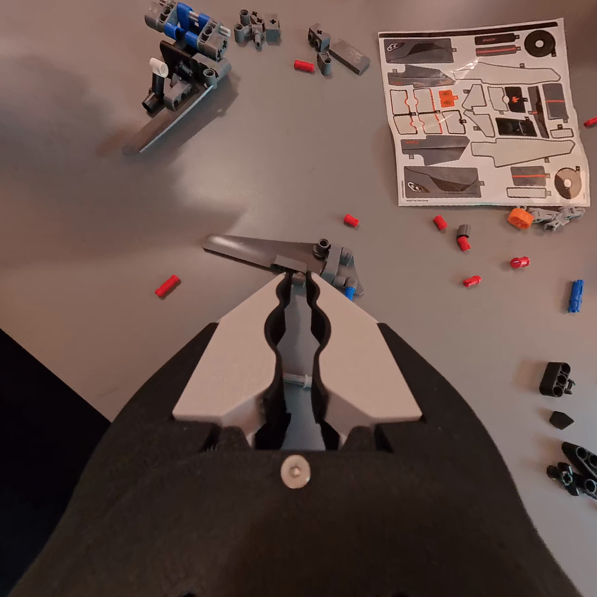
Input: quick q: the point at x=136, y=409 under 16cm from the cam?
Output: Yes
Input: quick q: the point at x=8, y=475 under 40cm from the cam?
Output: Yes
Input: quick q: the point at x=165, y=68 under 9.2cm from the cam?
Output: No
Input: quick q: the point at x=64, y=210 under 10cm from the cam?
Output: No
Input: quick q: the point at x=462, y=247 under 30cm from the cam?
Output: Yes
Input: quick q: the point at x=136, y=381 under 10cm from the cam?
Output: No
